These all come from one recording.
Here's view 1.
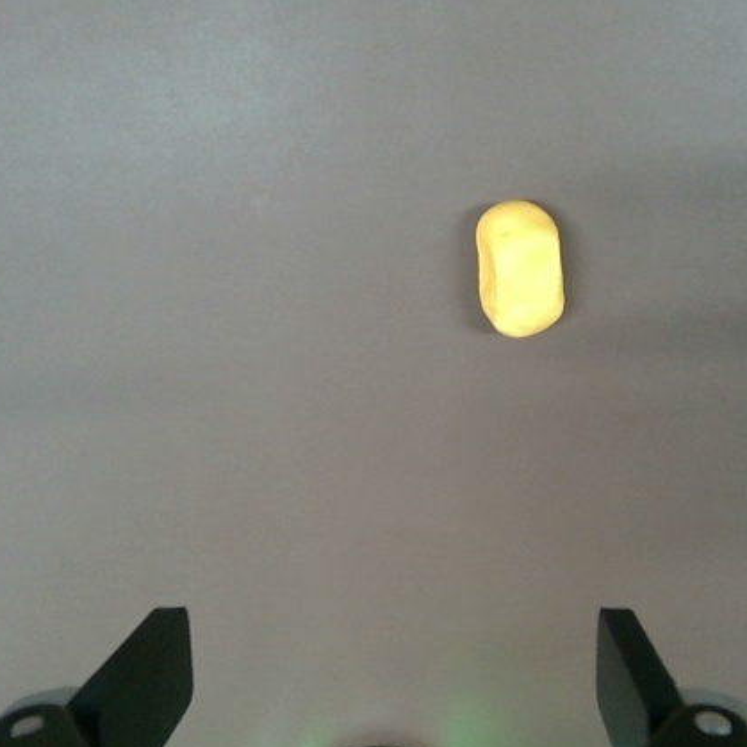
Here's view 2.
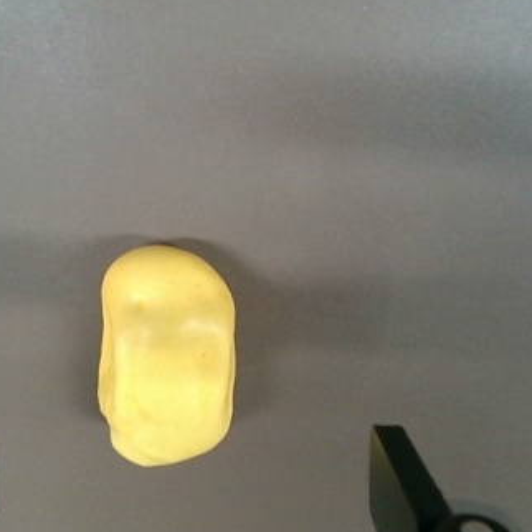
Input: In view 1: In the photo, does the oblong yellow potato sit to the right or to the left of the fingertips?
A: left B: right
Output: B
